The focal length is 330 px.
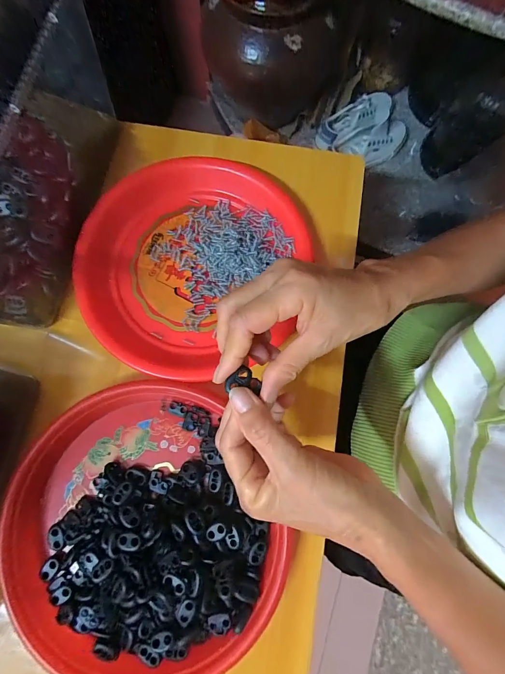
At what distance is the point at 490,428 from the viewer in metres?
0.212

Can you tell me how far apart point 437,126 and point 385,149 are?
5.58 inches

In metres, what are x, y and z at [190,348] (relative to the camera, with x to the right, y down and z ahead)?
(-0.062, 0.012, 0.327)

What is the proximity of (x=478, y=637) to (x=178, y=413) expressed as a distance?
0.265 meters

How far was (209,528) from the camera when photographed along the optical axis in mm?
274

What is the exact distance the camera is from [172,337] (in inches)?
13.01

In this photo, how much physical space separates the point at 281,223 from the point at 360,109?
0.664 meters

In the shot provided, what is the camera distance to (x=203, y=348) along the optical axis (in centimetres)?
32.7

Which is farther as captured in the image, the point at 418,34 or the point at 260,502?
the point at 418,34

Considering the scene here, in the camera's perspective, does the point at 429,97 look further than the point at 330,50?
Yes

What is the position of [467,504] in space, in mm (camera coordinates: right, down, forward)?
(141, 110, 215)

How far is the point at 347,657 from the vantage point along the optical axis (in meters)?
1.010

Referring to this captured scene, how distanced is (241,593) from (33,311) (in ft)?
1.031

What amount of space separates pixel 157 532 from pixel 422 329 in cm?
32.2

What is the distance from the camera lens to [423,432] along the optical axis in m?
0.275

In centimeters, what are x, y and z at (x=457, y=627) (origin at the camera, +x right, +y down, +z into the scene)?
(12.6, 17.8, 20.1)

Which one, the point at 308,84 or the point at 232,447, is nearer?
the point at 232,447

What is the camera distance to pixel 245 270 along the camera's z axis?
1.090 ft

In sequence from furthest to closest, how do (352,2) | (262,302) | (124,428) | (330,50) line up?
1. (330,50)
2. (352,2)
3. (124,428)
4. (262,302)

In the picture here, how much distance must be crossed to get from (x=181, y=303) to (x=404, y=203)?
0.738 m

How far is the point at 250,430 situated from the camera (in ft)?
0.655

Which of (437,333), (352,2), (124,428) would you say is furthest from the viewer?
(352,2)

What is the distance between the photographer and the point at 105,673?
0.261 metres
